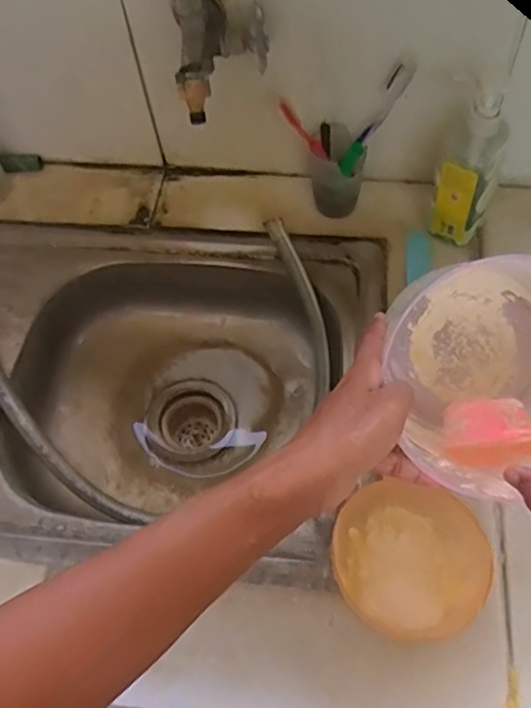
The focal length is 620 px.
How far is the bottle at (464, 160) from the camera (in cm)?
65.9
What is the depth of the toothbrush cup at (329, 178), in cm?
72.9
